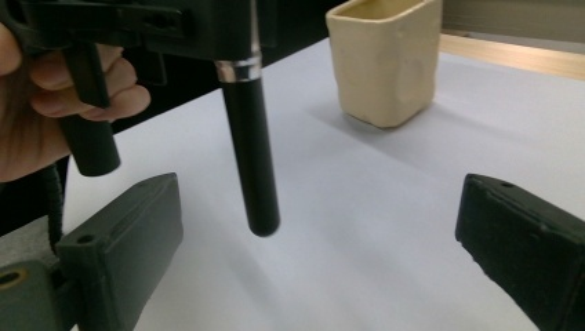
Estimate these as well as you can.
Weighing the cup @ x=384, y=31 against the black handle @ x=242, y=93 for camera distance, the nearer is the black handle.
